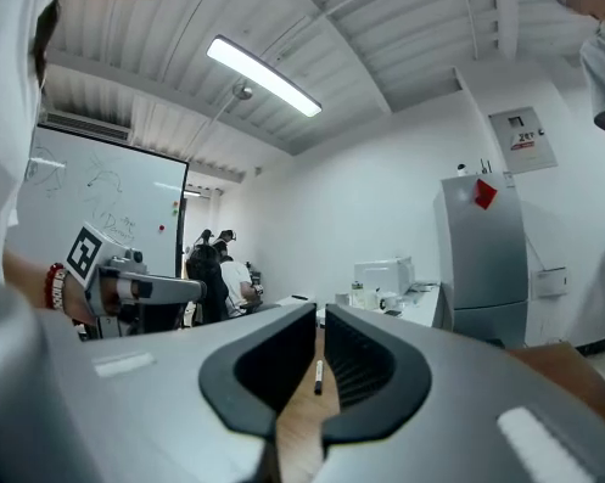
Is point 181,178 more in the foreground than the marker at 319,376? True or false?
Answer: false
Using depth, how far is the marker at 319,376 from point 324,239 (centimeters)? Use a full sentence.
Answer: The vector from the marker at 319,376 to point 324,239 has a length of 201.3 centimeters.
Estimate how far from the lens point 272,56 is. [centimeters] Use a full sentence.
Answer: Point 272,56 appears at a camera distance of 126.6 centimeters.
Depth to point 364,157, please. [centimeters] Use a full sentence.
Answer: The estimated depth of point 364,157 from the camera is 204.5 centimeters.
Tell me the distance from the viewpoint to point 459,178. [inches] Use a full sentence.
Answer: Seen from the camera, point 459,178 lies at a depth of 35.8 inches.
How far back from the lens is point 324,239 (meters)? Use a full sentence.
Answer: Looking through the camera, point 324,239 is about 2.429 meters away.
